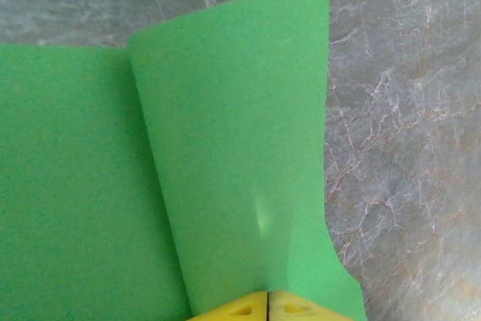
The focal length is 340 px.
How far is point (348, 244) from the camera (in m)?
0.12
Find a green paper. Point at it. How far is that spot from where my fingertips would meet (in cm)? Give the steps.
Where the fingertips would meet: pixel (271, 309), depth ≈ 9.4 cm
Green paper: pixel (230, 74), depth ≈ 7.4 cm
Forward = object depth - fingertip depth = 7.4 - 9.4 = -2.0 cm
Right of the fingertips ≈ -0.9 cm
Down from the fingertips ≈ -5.9 cm
Straight-line distance = √(forward² + right² + down²) = √((-2.0)² + (-0.9)² + (-5.9)²) = 6.3 cm
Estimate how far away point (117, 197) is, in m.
0.06
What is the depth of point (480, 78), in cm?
18.6
